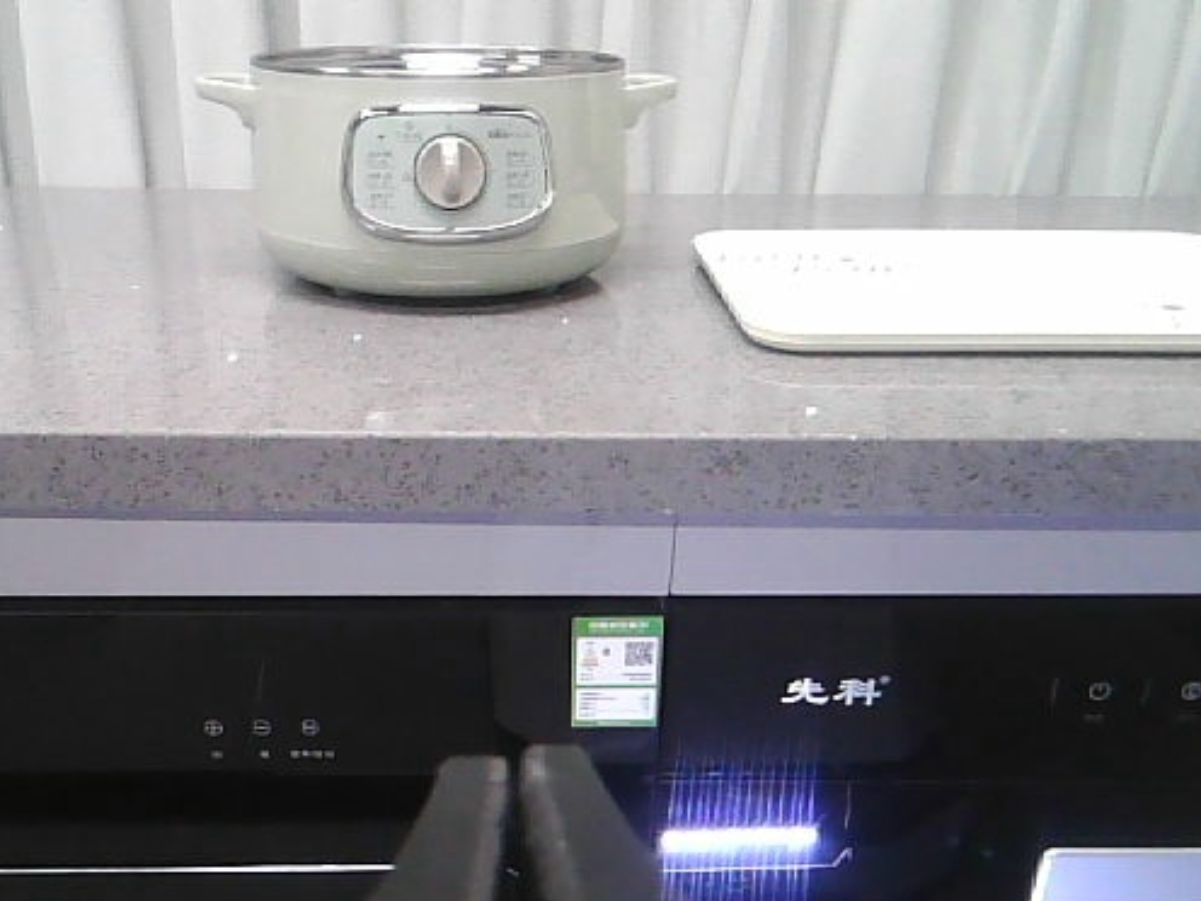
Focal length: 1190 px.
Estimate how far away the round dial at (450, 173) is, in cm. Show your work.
True size ≈ 4.0 cm
Edge pixels: (450, 134), (450, 209)
Size in the image = 209 − 134 = 75 px
Depth = focal length × true size / size in the image = 1190 × 4.0 / 75 = 63.5 cm
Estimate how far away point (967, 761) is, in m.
0.63
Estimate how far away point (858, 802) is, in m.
0.64
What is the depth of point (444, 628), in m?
0.59
